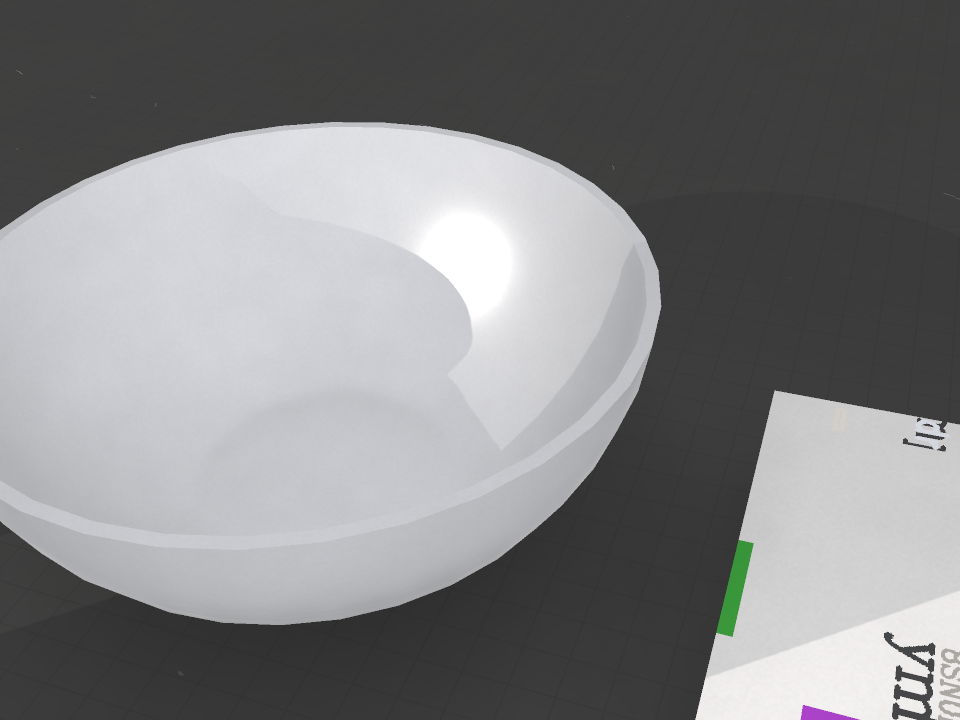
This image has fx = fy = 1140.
Work out how far the bowl @ (312, 365) is from the camera's viewpoint. Give it in cm. Tell me briefly. Answer: Estimated at 31.3 cm.
depth of the point at (142, 281)
Give it in cm. Tell me briefly. Answer: About 30.1 cm.
I want to know how far the point at (527, 693) is from the camera. Give it in cm. Tell me briefly. Answer: I'd estimate 23.3 cm.
Give me the depth of the point at (706, 419). Give it in cm. Tell me briefly. Answer: Maybe 29.9 cm.
Of the point at (78, 514) and the point at (951, 399), which sits deeper in the scene? Tell me briefly. Answer: The more distant is the point at (951, 399).
Taking depth into account, what's the distance between the point at (951, 399) and the bowl @ (312, 365)? Give it in cm. Tell me briefly. Answer: 17.2 cm or so.
